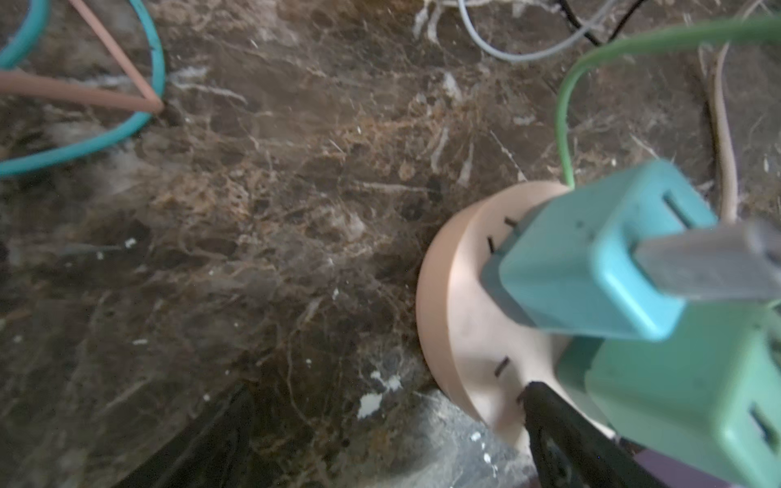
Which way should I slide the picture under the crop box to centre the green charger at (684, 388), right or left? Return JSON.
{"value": "left"}

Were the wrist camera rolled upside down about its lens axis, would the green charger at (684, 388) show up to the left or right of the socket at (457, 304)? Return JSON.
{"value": "left"}

